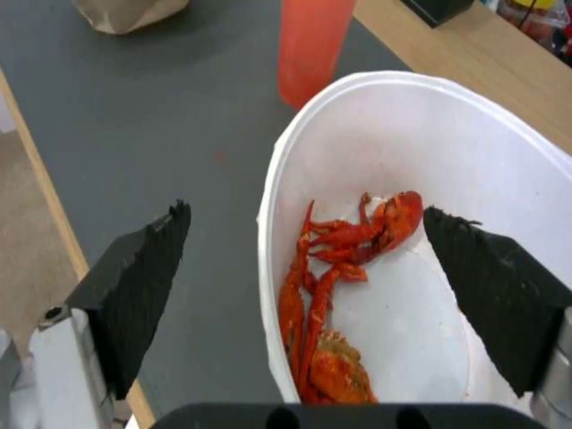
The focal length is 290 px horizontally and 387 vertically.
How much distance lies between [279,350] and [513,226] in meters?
0.214

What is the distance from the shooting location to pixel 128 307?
8.0 centimetres

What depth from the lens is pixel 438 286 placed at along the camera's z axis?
9.79 inches

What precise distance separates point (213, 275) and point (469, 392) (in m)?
0.205

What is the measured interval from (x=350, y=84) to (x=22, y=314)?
3.470 ft

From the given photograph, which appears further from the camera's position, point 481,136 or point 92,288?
point 481,136

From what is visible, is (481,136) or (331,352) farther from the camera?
(481,136)

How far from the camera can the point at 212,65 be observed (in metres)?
0.332

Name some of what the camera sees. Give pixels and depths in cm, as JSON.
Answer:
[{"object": "white bowl", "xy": [417, 136], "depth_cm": 23.9}]

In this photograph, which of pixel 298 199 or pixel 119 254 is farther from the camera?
pixel 298 199

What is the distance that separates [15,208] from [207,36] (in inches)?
39.86

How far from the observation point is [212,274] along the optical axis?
0.748 feet

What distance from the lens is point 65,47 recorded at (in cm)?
31.6

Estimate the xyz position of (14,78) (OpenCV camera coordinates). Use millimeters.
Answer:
(-270, -101, 287)

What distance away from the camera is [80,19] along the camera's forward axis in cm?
33.9

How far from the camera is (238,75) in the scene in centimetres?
33.0

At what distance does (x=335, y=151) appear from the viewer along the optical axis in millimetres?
226

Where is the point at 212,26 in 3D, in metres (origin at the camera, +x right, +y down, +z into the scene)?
(-0.093, -0.177, 0.362)
